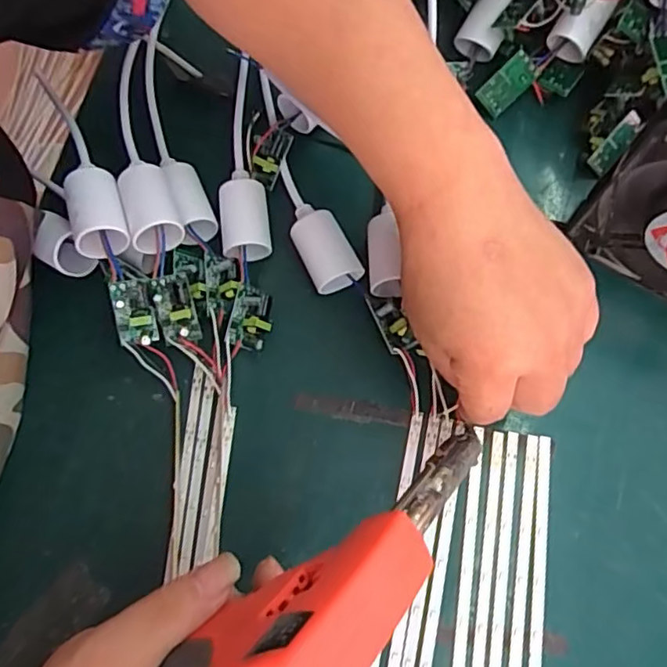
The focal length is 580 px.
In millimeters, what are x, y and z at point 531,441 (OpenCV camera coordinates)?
(111, 60, 325)

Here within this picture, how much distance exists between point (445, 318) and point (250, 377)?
0.129 m

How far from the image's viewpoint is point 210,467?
0.318 metres

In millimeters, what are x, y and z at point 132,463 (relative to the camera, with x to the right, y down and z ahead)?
(-112, 72, 321)

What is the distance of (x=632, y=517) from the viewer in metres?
0.316

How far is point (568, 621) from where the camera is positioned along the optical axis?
29.9 cm

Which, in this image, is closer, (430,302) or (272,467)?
(430,302)

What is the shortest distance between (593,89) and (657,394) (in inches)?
7.78

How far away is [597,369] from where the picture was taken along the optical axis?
0.338 m

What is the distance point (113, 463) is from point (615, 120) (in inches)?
14.52

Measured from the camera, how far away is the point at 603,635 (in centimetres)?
29.8

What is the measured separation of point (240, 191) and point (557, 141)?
0.210 m

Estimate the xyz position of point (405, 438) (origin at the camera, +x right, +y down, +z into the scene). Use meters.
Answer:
(0.041, 0.059, 0.326)

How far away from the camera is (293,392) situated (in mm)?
332

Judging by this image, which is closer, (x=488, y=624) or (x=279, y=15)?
(x=279, y=15)

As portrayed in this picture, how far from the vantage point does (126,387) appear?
33.4 cm

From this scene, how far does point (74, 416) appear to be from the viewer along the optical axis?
1.065ft

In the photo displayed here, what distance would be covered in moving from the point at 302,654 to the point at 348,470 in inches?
5.98

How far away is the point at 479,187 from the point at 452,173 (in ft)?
0.043

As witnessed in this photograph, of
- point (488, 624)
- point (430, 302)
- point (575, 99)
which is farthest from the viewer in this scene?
point (575, 99)

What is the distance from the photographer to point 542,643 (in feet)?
0.976

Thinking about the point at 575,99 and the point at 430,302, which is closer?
the point at 430,302

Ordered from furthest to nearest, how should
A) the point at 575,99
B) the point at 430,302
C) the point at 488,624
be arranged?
the point at 575,99 → the point at 488,624 → the point at 430,302
